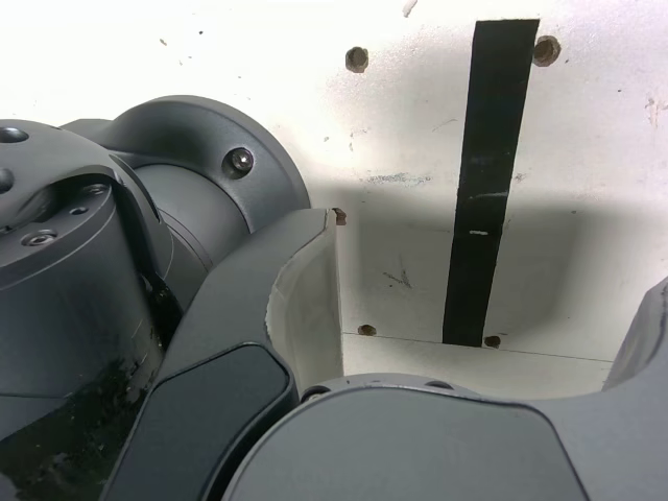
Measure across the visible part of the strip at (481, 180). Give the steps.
True size ~ 2.0 cm
Opposite edges: (459, 176), (509, 185)
Apparent size = sqrt((509 - 459)**2 + (185 - 176)**2) = 51 px
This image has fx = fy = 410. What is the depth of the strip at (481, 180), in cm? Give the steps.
Distance = focal length * true size / apparent size = 410 * 2.0 / 51 = 16.1 cm
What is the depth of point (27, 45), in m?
0.170
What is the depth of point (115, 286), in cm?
10.6
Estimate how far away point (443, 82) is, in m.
0.147
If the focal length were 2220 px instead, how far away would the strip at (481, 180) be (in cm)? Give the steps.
Distance = focal length * true size / apparent size = 2220 * 2.0 / 51 = 87.1 cm
